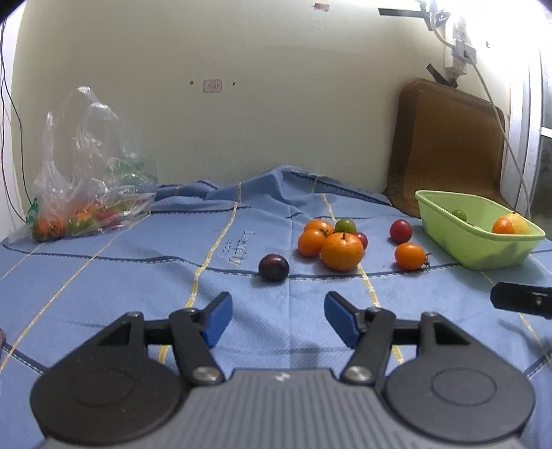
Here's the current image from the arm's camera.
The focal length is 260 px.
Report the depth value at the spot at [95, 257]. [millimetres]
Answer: Its depth is about 254 mm.
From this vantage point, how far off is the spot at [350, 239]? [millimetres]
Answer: The depth is 238 mm.
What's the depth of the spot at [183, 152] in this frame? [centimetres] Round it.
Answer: Roughly 44 cm.
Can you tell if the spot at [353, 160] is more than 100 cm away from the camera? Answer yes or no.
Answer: No
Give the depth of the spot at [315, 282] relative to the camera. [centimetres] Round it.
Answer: Maybe 23 cm.
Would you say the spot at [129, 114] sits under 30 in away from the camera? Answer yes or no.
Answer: Yes
